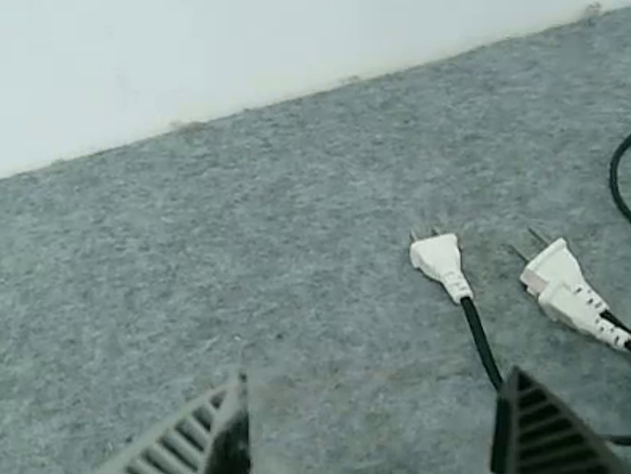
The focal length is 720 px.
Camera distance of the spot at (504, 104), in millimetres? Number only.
452

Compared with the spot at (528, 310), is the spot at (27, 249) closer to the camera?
Nope

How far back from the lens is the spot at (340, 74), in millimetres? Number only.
485

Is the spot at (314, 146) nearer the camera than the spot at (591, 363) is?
Nope

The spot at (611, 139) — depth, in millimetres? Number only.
414

